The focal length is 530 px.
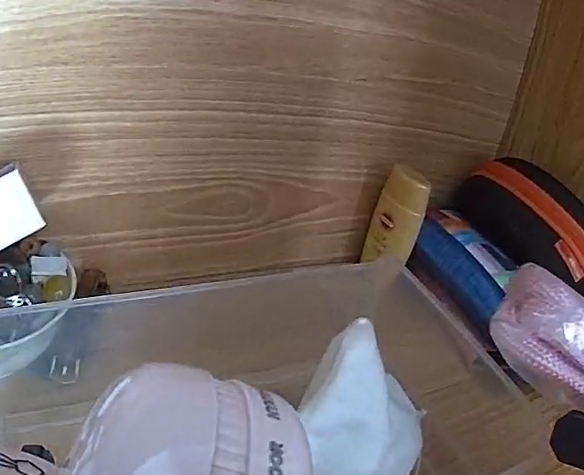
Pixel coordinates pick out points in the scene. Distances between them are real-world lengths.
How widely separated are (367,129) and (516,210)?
0.458ft

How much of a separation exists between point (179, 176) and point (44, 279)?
0.124 metres

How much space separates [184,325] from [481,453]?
18.6cm

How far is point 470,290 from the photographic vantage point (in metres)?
0.394

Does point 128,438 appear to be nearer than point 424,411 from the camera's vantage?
Yes

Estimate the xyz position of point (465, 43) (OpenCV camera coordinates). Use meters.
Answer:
(0.156, -0.168, 0.421)

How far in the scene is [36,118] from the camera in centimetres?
28.4

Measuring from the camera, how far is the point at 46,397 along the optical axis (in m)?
0.258

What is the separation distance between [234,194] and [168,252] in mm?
65

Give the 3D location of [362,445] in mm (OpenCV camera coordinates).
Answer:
(32, 84, 207)

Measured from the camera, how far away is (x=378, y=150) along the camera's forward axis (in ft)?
1.435

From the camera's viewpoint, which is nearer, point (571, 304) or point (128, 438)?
point (128, 438)

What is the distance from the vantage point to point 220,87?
339 mm

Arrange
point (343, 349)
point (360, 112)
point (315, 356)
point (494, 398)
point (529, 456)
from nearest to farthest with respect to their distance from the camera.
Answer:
point (343, 349) < point (529, 456) < point (494, 398) < point (315, 356) < point (360, 112)

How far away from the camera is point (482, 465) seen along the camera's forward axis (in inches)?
10.79

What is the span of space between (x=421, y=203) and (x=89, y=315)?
0.895ft

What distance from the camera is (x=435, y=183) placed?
493mm

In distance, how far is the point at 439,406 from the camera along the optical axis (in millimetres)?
305

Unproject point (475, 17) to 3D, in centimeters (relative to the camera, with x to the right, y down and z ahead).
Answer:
(16.6, -19.0, 41.2)

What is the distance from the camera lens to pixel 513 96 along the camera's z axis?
479mm

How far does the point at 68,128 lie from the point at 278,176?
0.161m

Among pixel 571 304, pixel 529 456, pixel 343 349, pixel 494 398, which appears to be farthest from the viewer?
pixel 494 398

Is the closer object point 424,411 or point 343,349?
point 343,349
